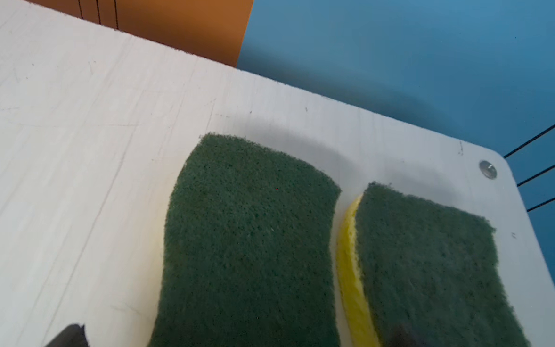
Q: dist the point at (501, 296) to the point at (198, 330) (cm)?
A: approximately 12.6 centimeters
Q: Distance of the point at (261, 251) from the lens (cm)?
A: approximately 11.8 centimeters
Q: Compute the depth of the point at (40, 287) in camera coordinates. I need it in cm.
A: approximately 11.0 centimeters
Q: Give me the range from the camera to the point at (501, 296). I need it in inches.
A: approximately 5.7 inches
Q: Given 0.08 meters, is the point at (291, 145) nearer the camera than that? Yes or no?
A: no
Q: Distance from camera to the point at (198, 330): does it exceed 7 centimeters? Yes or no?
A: yes
